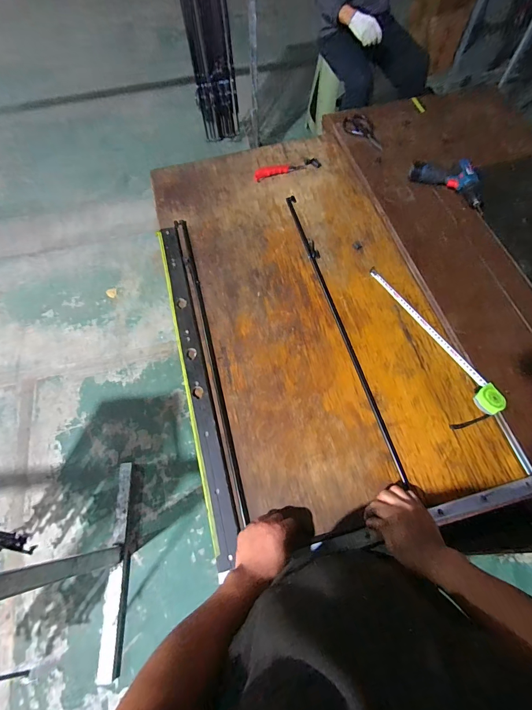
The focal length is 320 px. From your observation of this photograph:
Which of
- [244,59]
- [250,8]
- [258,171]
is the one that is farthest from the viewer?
[244,59]

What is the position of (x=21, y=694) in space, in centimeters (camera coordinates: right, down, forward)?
(-84.0, 116.1, 111.5)

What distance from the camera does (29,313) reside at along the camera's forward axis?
1.763 metres

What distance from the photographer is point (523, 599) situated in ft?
1.380

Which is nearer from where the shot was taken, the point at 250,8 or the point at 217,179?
the point at 217,179

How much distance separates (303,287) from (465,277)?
453mm

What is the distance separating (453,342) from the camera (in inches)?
30.89

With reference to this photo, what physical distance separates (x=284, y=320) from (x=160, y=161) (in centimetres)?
201.5

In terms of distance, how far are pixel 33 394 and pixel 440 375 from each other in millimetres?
1737

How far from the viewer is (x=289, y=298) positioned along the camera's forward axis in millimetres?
856

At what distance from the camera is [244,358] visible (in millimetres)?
793

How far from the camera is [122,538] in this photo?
50.30 inches

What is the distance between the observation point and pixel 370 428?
71.3cm

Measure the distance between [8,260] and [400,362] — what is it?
2.235 m

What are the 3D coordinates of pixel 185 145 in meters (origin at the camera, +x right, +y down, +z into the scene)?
(-0.567, -1.484, 2.301)

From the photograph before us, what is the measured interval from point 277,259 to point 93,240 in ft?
5.052

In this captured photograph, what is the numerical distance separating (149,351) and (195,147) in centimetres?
156.4

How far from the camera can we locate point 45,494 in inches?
54.21

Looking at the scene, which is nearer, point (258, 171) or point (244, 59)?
point (258, 171)

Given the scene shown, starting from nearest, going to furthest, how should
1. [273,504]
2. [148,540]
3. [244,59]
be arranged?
[273,504] < [148,540] < [244,59]

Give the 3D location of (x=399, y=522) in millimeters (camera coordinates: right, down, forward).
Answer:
(225, 281, 546)

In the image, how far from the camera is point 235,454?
0.700 meters

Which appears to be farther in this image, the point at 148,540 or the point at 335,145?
the point at 148,540
